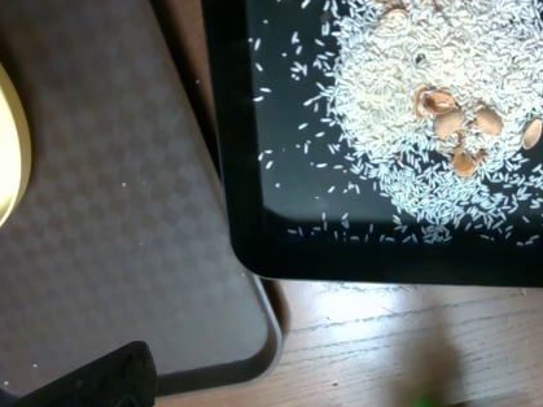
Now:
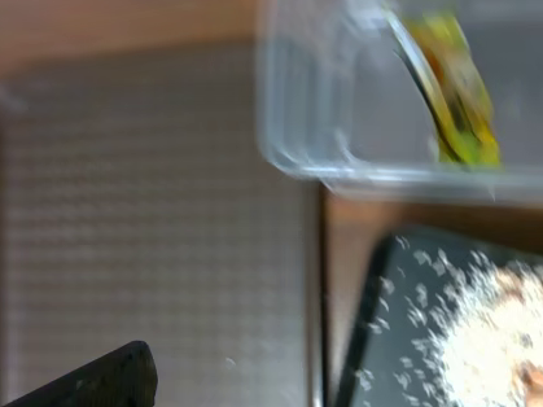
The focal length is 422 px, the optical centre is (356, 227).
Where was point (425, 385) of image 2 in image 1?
[330, 147]
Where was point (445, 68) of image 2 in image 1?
out of view
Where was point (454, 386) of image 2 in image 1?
[359, 139]
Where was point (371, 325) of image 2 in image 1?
[254, 98]
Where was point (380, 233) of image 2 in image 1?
out of view
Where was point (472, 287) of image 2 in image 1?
[349, 15]
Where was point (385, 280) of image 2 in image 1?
[252, 39]
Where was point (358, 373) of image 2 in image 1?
[259, 157]
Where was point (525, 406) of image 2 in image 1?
[436, 136]
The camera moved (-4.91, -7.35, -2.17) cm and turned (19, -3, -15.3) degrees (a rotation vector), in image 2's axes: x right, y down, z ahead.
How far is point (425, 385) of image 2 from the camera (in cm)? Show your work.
In image 1: (330, 147)
Lens distortion: small
Corrected for the turn = (330, 147) rotated by (-19, 3, 15.3) degrees = (355, 286)
Shift in y = 286 - 385 = -99 px
Pixels from centre = 286 - 227 = 59 px
Depth = (focal length · move down - pixels from centre · move ahead) / shift = (422 · (-7.35) - 59 · (-2.17)) / (-99) = (-3101.7 - (-128.03)) / (-99) = -2973.67 / (-99) = 30.0 cm
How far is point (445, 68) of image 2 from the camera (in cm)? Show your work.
In image 1: out of view, so can't triangulate
Estimated depth ≈ 24.6 cm
